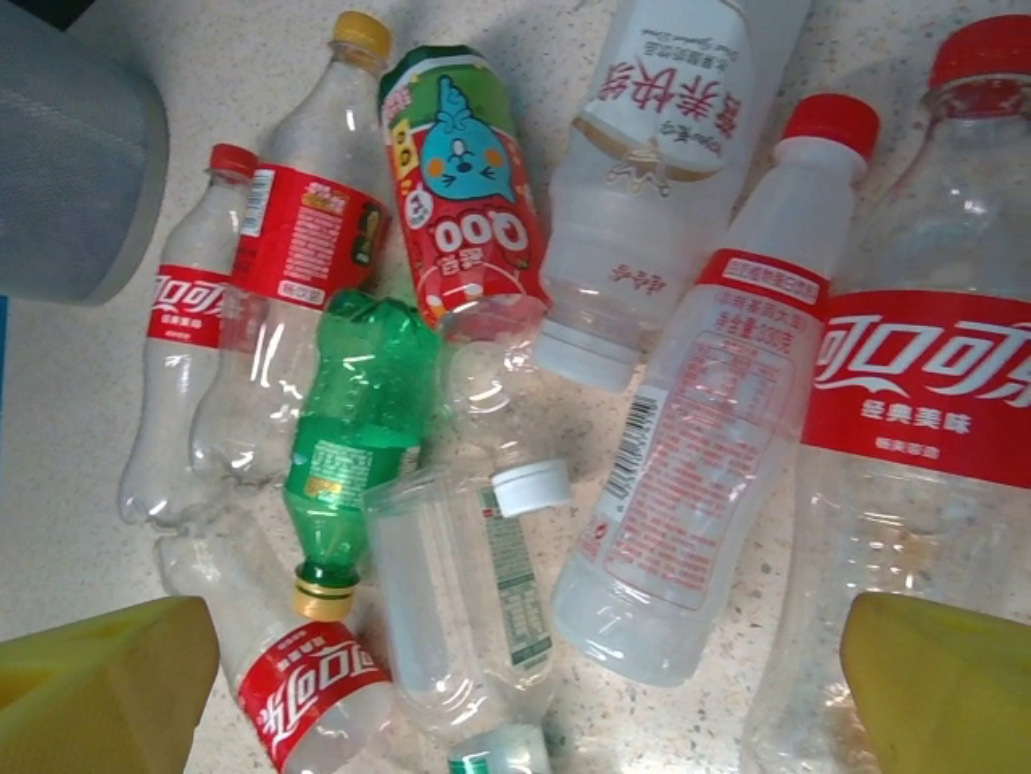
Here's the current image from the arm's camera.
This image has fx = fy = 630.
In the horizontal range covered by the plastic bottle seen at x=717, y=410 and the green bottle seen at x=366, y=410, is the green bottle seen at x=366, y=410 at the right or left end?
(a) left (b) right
a

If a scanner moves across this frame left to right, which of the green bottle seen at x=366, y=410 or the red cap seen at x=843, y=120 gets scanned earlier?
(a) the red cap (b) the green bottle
b

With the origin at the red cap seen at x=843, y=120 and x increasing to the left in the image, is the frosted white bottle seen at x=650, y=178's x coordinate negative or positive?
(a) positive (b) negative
a

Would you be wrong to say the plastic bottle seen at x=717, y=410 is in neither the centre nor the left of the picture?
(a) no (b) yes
a

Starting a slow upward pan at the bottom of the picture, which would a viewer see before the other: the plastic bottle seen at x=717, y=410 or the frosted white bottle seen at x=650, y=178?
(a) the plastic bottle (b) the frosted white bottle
a

